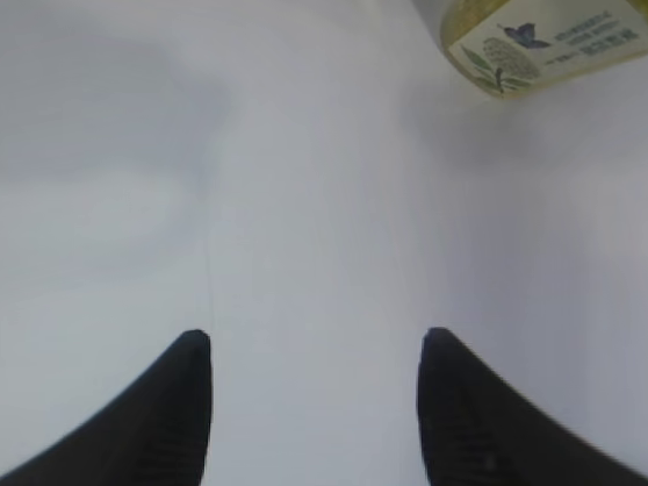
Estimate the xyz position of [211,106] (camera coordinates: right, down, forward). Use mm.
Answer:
(-55, -67, 276)

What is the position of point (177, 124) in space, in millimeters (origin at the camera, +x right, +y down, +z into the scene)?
(-72, -58, 275)

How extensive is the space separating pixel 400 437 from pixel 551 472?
0.243 meters

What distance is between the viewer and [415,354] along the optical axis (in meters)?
0.302

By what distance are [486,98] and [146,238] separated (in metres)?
0.186

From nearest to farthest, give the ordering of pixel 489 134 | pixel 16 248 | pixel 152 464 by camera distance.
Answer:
1. pixel 152 464
2. pixel 16 248
3. pixel 489 134

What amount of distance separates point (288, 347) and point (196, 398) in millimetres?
189

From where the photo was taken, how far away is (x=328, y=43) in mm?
282

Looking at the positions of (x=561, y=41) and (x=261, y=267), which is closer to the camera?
(x=561, y=41)

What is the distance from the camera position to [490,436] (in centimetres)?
8.3

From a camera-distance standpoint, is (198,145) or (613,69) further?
(613,69)

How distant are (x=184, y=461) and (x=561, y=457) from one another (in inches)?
2.34

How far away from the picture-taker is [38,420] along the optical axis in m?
0.277

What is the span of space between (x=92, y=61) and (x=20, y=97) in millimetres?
37

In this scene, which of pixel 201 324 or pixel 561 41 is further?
pixel 201 324

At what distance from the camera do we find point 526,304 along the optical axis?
30.8 centimetres

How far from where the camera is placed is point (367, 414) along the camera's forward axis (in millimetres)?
300

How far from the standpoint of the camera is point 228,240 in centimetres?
28.3

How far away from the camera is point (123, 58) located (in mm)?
269

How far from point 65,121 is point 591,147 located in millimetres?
267

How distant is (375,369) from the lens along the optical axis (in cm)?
29.9

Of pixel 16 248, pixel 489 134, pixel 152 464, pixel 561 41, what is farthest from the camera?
pixel 489 134

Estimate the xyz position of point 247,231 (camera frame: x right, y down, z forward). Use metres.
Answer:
(-0.038, -0.006, 0.284)
